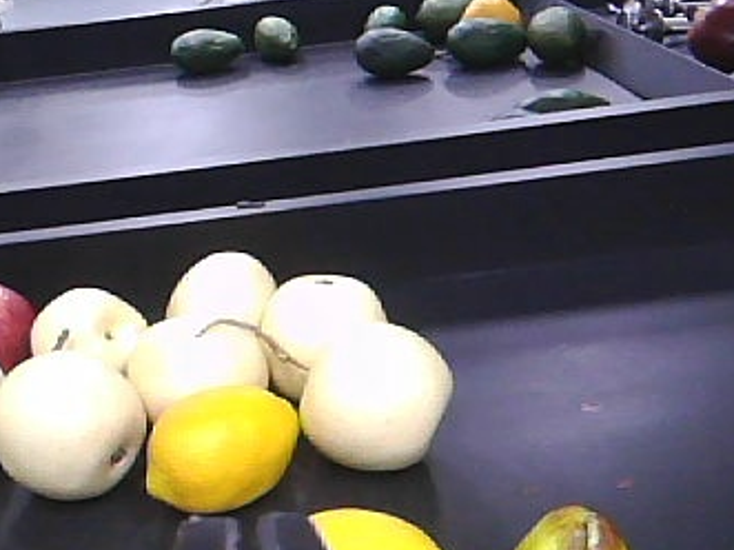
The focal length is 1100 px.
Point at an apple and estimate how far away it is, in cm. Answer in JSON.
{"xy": [63, 415], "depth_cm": 59.3}
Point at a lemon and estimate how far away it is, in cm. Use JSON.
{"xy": [222, 446], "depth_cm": 57.1}
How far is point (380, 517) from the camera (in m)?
0.486
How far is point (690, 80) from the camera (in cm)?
109.7
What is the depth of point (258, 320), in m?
0.700
